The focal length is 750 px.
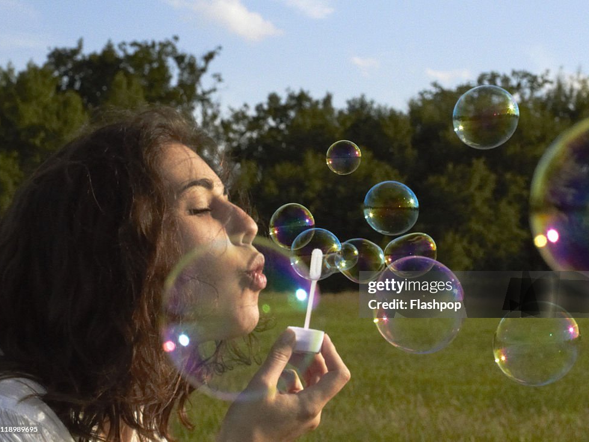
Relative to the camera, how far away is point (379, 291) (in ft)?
14.9

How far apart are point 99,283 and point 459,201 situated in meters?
19.6

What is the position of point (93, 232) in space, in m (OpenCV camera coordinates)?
(-0.44, 0.03, 1.65)

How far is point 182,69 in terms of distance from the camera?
29652 mm

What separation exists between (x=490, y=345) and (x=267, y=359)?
6.98 m

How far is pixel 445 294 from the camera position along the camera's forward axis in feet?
14.3

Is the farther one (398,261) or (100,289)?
(398,261)

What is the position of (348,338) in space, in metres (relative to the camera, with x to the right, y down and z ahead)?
(0.64, 1.40, 8.90)

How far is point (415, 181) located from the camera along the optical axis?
2143 cm

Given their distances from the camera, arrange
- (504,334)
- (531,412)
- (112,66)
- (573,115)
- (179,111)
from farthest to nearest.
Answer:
(112,66) → (573,115) → (531,412) → (504,334) → (179,111)

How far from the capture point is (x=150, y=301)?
1686 mm

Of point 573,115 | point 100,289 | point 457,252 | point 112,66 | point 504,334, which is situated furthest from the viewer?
point 112,66

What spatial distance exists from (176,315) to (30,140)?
21.8 meters

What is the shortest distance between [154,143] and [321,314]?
421 inches

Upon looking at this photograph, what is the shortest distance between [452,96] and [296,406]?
19.6 metres

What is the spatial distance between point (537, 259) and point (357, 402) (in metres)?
17.2

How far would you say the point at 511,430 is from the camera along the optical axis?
4.32 meters

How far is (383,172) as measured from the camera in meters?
20.2

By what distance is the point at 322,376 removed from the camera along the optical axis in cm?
179

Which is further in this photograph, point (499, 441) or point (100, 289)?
point (499, 441)

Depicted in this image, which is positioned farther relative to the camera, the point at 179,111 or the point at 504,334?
the point at 504,334

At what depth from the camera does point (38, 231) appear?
167cm

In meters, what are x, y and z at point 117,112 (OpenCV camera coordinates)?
(-0.51, -0.31, 2.16)
